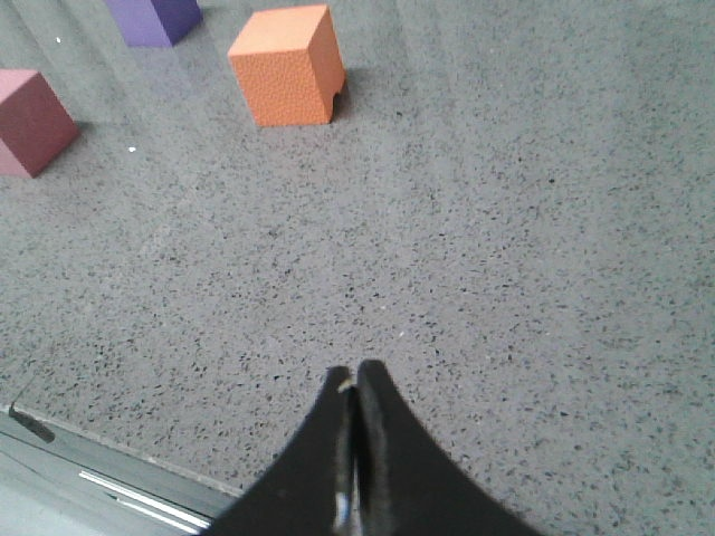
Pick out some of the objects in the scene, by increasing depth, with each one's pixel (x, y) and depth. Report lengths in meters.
1. orange cube: [288, 68]; 0.380 m
2. red block: [35, 126]; 0.432 m

